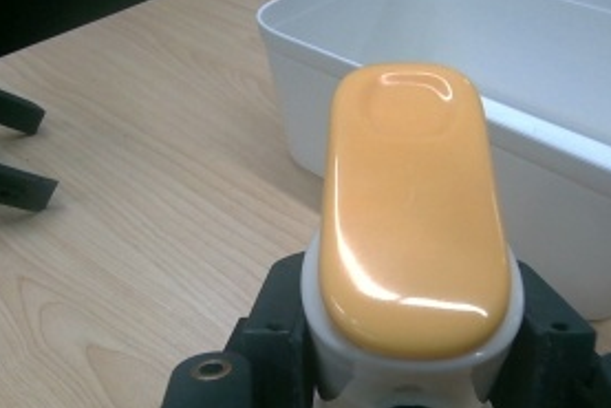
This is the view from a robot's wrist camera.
1. Keeping the camera still, which direction would the orange flip lid have to move to be centred left-to-right in the image? Answer left or right.
Left
2. Hey, can you tell me if the orange flip lid is wider than 10 mm?
Yes
